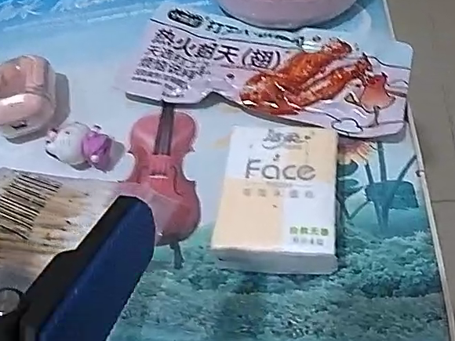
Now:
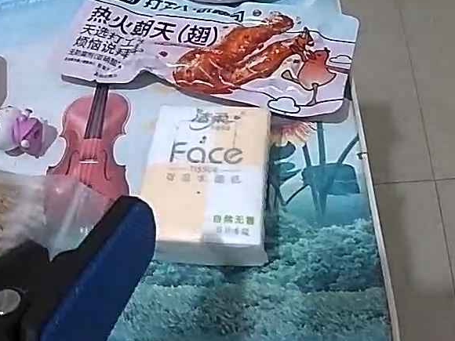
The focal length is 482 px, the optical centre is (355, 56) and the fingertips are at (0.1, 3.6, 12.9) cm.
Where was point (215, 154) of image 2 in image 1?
[289, 171]
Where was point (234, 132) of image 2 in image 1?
[305, 150]
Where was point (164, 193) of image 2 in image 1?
[241, 207]
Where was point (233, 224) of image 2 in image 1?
[308, 235]
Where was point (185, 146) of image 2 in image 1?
[259, 164]
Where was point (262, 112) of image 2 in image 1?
[329, 133]
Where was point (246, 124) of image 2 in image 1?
[316, 143]
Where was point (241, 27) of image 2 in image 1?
[302, 52]
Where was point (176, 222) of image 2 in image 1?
[254, 233]
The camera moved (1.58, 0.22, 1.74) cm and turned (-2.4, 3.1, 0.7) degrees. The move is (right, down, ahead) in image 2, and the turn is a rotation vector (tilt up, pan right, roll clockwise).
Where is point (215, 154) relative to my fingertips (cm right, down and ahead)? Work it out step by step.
In image 1: (289, 171)
Lens distortion: too large to triangulate
Estimated depth ≈ 17.0 cm
Right of the camera ≈ -5.2 cm
Down from the camera ≈ 3.7 cm
From the fingertips = (right, down, depth) - fingertips = (-5.2, 3.7, 17.0) - (0.1, 3.6, 12.9) = (-5.3, 0.1, 4.1) cm
Is that point where the fingertips would close? no
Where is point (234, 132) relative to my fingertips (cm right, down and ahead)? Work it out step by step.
In image 1: (305, 150)
Lens distortion: too large to triangulate
Estimated depth ≈ 17.8 cm
Right of the camera ≈ -4.6 cm
Down from the camera ≈ 2.9 cm
From the fingertips = (right, down, depth) - fingertips = (-4.6, 2.9, 17.8) - (0.1, 3.6, 12.9) = (-4.7, -0.7, 4.9) cm
Is that point where the fingertips would close? no
